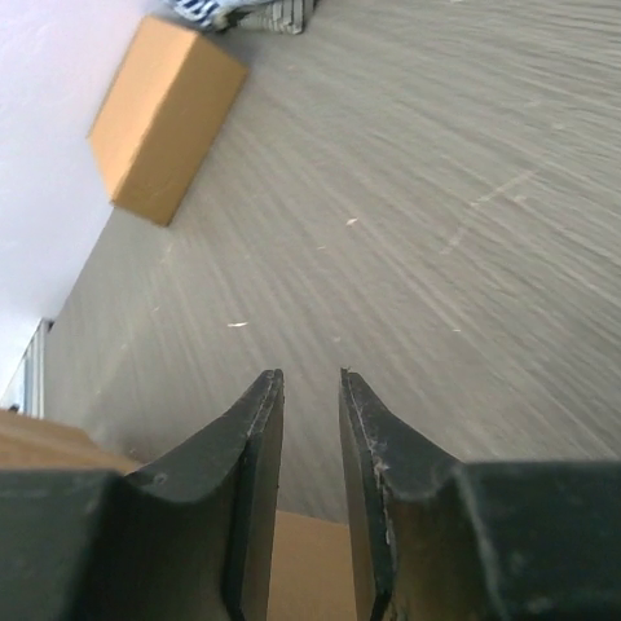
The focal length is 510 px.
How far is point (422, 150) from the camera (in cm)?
28.8
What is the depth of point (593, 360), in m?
0.188
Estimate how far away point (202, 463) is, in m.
0.080
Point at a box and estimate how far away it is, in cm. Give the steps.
Location: (175, 87)
Endpoints: (116, 204), (200, 35)
Apparent span = √((200 − 116)² + (204 − 35)²) = 189 px
Physical span ≈ 18.0 cm
Distance = focal length × physical span ÷ apparent span = 510 × 18.0 ÷ 189 = 48.6 cm
